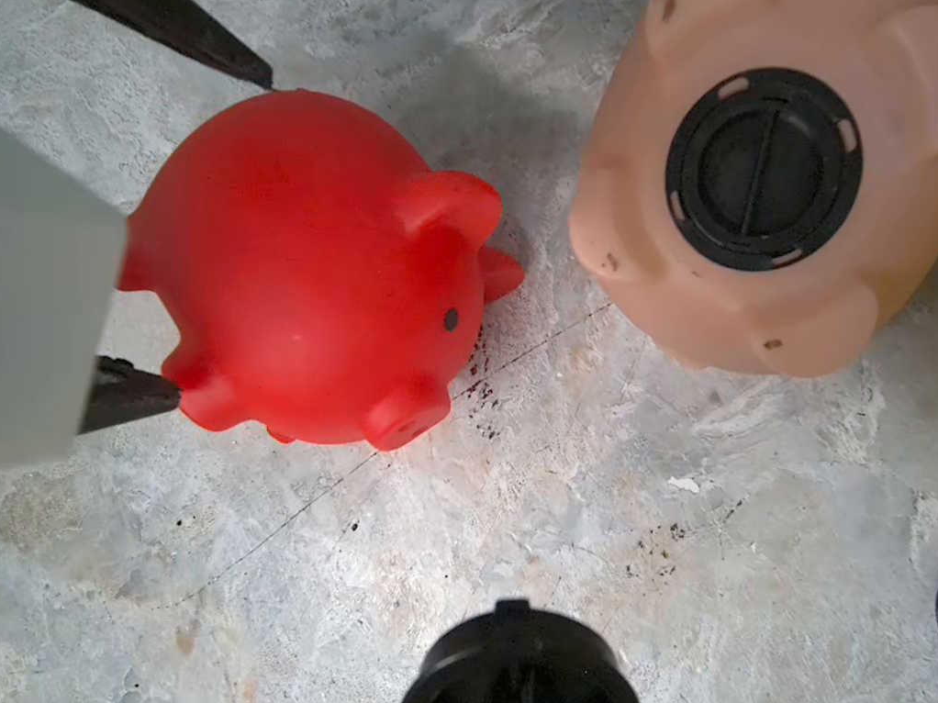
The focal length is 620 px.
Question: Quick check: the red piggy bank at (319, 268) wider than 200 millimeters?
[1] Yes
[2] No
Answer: 2

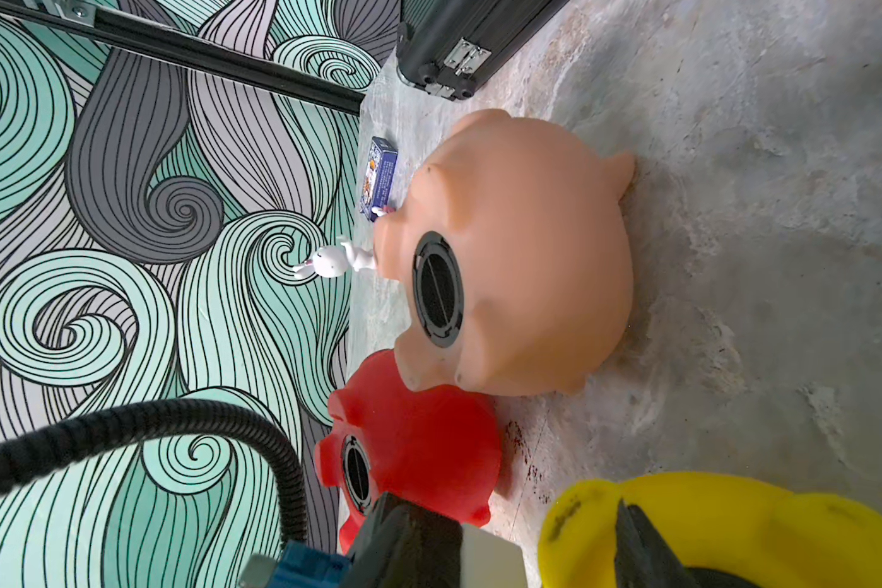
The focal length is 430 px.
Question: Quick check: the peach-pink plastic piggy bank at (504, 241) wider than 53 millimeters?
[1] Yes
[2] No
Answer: 1

